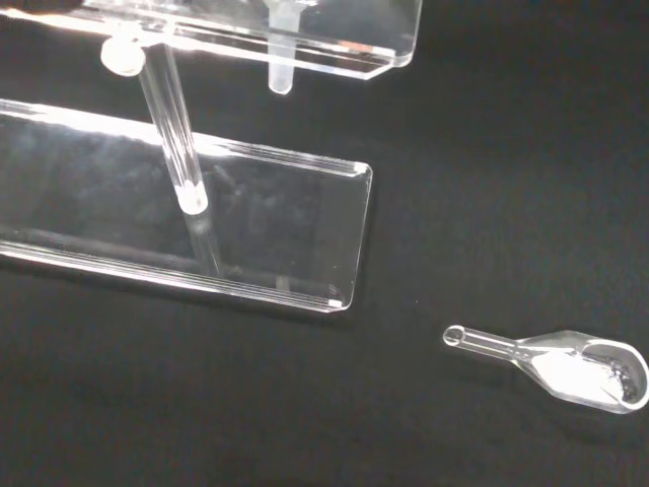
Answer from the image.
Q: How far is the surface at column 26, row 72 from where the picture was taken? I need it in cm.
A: 39.7 cm
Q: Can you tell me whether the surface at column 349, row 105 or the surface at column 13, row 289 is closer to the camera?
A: The surface at column 13, row 289
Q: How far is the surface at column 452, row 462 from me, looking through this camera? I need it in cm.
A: 31.0 cm
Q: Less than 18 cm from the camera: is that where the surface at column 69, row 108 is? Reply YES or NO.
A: NO
